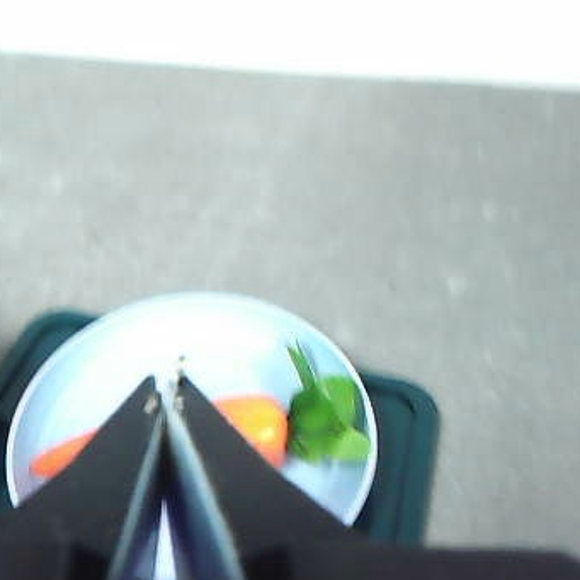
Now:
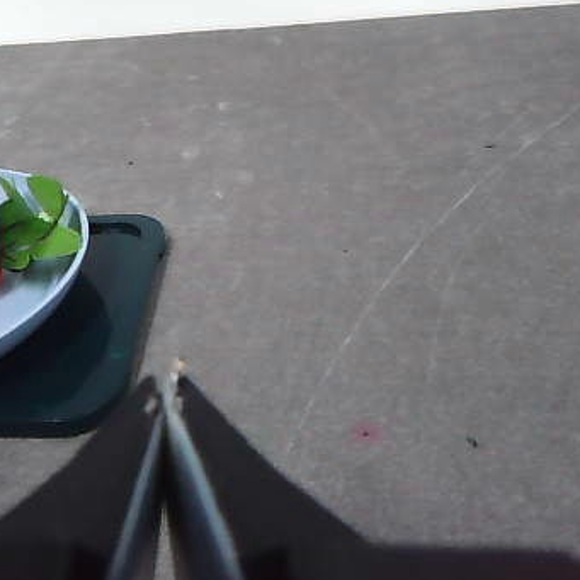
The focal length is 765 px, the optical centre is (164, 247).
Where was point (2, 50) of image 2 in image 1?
[249, 73]
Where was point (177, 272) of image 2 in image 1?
[450, 466]
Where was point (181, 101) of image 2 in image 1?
[443, 195]
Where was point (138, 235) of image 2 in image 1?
[411, 412]
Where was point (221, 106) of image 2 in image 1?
[489, 212]
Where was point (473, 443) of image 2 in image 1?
out of view
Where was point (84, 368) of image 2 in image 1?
out of view
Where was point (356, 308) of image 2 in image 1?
out of view
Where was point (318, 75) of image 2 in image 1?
out of view
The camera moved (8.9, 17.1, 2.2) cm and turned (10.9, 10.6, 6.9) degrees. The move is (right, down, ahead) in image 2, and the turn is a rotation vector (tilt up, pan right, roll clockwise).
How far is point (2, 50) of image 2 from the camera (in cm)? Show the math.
Same point in image 1: (249, 73)
Lens distortion: small
With the camera's turn undone = (249, 73) rotated by (-10.9, -10.6, -6.9) degrees = (94, 221)
Disparity in y = 221 − 50 = 171 px
Pixels from centre = 221 − 247 = -26 px
Depth = (focal length × move down − pixels from centre × move ahead) / disparity = (765 × 17.1 − (-26) × 2.2) / 171 = (13081.5 − (-57.2)) / 171 = 13138.7 / 171 = 76.8 cm
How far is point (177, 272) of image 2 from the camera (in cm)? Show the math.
Same point in image 1: (450, 466)
Lens distortion: small
With the camera's turn undone = (450, 466) rotated by (-10.9, -10.6, -6.9) degrees = (344, 588)
Disparity in y = 588 − 272 = 316 px
Pixels from centre = 588 − 247 = 341 px
Depth = (focal length × move down − pixels from centre × move ahead) / disparity = (765 × 17.1 − 341 × 2.2) / 316 = (13081.5 − 750.2) / 316 = 12331.3 / 316 = 39.0 cm
